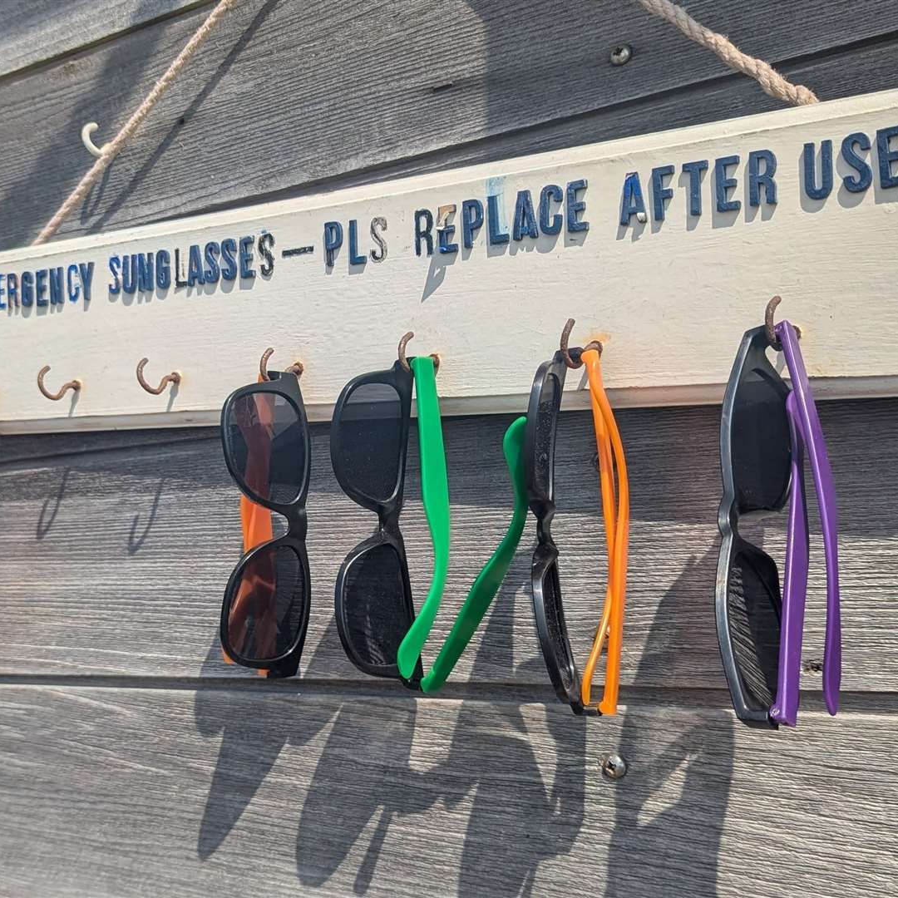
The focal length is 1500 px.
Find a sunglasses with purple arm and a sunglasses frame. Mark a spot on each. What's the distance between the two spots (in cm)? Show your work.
Sunglasses with purple arm: at (765, 490), depth ~ 52.8 cm
Sunglasses frame: at (732, 519), depth ~ 51.4 cm
Gap in the image plane ~ 1.8 cm
Depth gap = 52.8 - 51.4 = 1.4 cm
Straight-line distance = sqrt(gap in the image plane**2 + depth gap**2) = sqrt(1.8**2 + 1.4**2) = 2.3 cm
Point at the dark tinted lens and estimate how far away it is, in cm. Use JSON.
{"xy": [755, 624], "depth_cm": 51.9}
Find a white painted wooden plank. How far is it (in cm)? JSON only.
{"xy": [526, 291], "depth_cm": 59.7}
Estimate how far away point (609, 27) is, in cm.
61.9
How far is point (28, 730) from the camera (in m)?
0.74
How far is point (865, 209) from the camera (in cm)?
53.5
